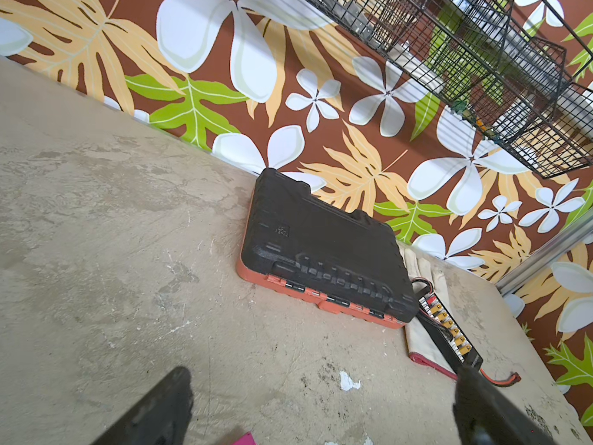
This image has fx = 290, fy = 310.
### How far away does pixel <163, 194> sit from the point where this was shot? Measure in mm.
412 millimetres.

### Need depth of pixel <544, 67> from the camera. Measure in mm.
433 millimetres.

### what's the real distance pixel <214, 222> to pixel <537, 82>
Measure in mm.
563 millimetres.

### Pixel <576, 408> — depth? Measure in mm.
579 millimetres.

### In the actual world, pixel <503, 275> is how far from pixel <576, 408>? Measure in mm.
312 millimetres.

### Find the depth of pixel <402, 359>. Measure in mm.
410 millimetres.

